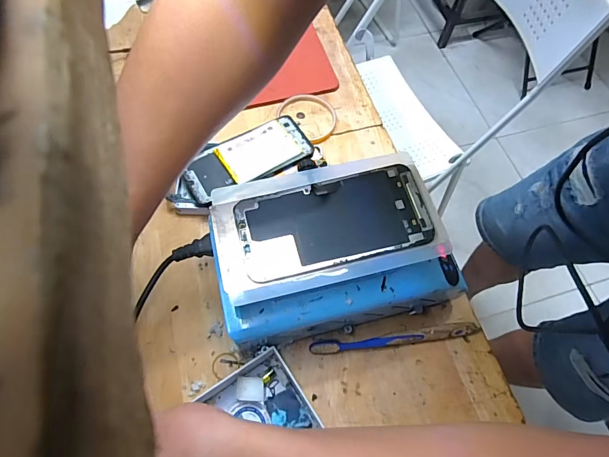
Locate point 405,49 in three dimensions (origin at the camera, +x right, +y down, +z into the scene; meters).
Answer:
(0.407, -0.721, 1.551)

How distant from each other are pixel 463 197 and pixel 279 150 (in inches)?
38.84

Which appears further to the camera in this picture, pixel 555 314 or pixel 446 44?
pixel 446 44

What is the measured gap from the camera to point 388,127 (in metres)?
0.94

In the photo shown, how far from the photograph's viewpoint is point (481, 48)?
1600 mm

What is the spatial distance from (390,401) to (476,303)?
901 millimetres

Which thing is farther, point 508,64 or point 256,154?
point 508,64

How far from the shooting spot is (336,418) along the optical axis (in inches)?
15.10

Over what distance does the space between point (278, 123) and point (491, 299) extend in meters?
0.95

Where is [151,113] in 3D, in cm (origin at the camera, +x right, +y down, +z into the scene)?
(-9.5, -7.1, 24.0)

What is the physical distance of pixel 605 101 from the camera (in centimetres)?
150.1

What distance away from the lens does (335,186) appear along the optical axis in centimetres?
33.6

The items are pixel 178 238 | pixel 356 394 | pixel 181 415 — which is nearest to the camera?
pixel 181 415

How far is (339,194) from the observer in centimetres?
33.5

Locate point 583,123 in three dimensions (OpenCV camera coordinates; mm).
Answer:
(1039, -389, 1432)

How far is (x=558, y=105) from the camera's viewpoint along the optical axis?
1.50m

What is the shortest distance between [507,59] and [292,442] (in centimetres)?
176.3

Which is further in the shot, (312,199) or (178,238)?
(178,238)

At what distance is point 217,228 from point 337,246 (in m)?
0.10

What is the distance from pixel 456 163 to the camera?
31.20 inches

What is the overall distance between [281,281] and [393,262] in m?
0.09

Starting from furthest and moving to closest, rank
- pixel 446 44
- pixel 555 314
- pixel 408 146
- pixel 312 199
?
pixel 446 44, pixel 555 314, pixel 408 146, pixel 312 199

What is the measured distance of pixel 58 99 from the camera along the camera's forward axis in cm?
24.1
